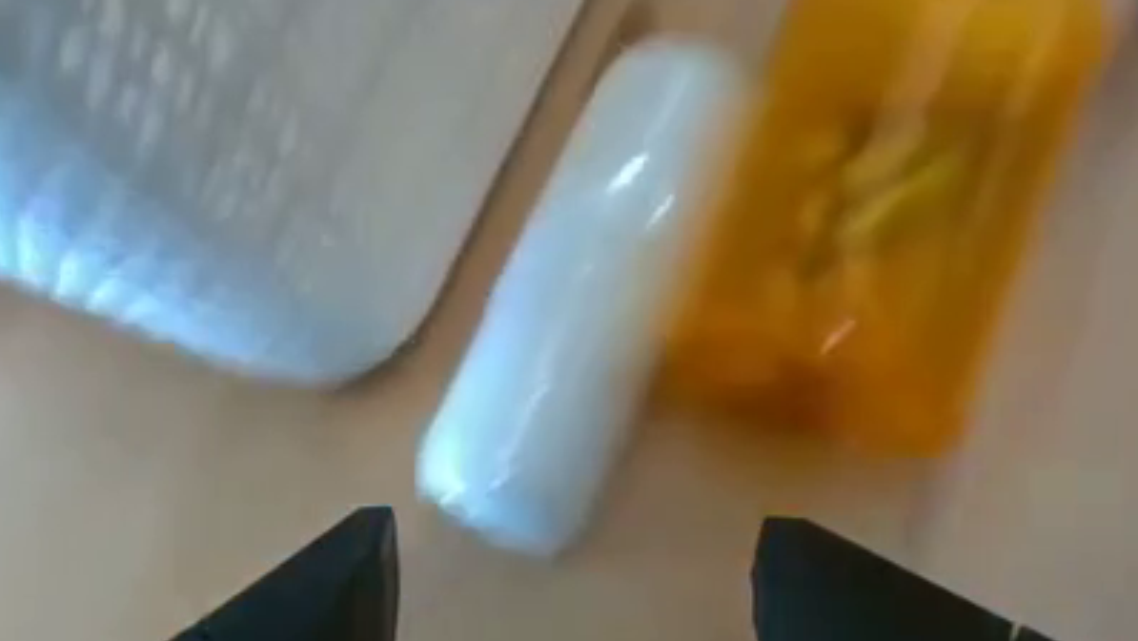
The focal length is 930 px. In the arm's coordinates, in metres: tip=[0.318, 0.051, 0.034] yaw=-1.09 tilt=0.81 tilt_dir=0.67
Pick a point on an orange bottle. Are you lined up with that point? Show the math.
Orange bottle: at (899, 150)
Going straight down, the gripper lands at: (610, 619)
Offset right in the picture ≈ 0.047 m
Offset up in the picture ≈ 0.056 m
Picture right, in the arm's axes = (cos(yaw), sin(yaw)) = (cos(-1.09), sin(-1.09)) = (0.462, -0.887)
Picture up, in the arm's axes = (-sin(yaw), cos(yaw)) = (0.887, 0.462)
Move = offset right × picture right + offset up × picture up = 0.047 × (0.462, -0.887) + 0.056 × (0.887, 0.462) = (0.071, -0.016) m
Goal = tip + move = (0.318, 0.051) + (0.071, -0.016) = (0.389, 0.035) m
Distance to move = √(0.071² + (-0.016)²) = 0.073 m
Lined up (within 0.02 m)? 0.073 ≥ 0.02, so no
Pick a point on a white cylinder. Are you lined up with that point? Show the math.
White cylinder: at (556, 336)
Going straight down, the gripper lands at: (610, 619)
Offset right in the picture ≈ -0.003 m
Offset up in the picture ≈ 0.038 m
Picture right, in the arm's axes = (cos(yaw), sin(yaw)) = (cos(-1.09), sin(-1.09)) = (0.462, -0.887)
Picture up, in the arm's axes = (-sin(yaw), cos(yaw)) = (0.887, 0.462)
Move = offset right × picture right + offset up × picture up = -0.003 × (0.462, -0.887) + 0.038 × (0.887, 0.462) = (0.032, 0.020) m
Goal = tip + move = (0.318, 0.051) + (0.032, 0.020) = (0.350, 0.071) m
Distance to move = √(0.032² + 0.020²) = 0.038 m
Lined up (within 0.02 m)? 0.038 ≥ 0.02, so no
